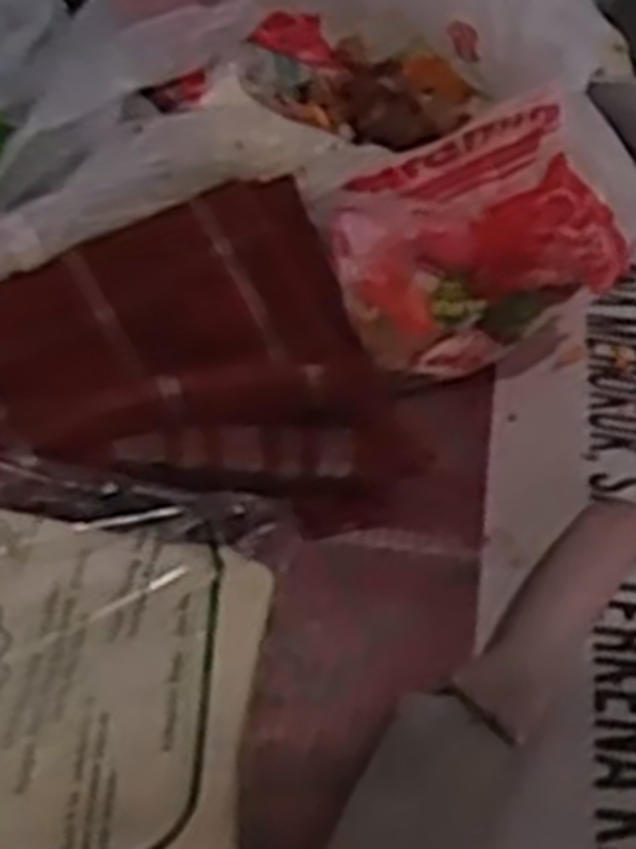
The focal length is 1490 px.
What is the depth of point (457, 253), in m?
0.464
